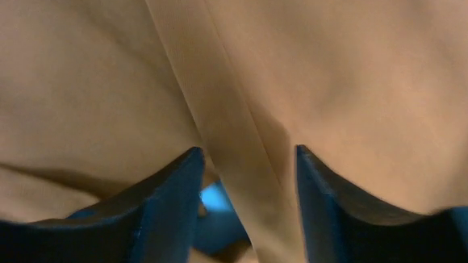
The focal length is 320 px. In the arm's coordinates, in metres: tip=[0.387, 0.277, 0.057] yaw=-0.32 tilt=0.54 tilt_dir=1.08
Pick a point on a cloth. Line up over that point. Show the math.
Cloth: at (244, 38)
Going straight down, the gripper lands at: (248, 149)
Offset right in the picture: about 0.001 m
Offset up in the picture: about 0.051 m
Picture right, in the arm's axes = (cos(yaw), sin(yaw)) = (cos(-0.32), sin(-0.32)) = (0.949, -0.315)
Picture up, in the arm's axes = (-sin(yaw), cos(yaw)) = (0.315, 0.949)
Move = offset right * picture right + offset up * picture up = 0.001 * (0.949, -0.315) + 0.051 * (0.315, 0.949) = (0.017, 0.048) m
Target = tip + move = (0.387, 0.277) + (0.017, 0.048) = (0.404, 0.325) m
Length of the move = sqrt(0.017^2 + 0.048^2) = 0.051 m
Already lined up (within 0.02 m)? 0.051 >= 0.02, so no
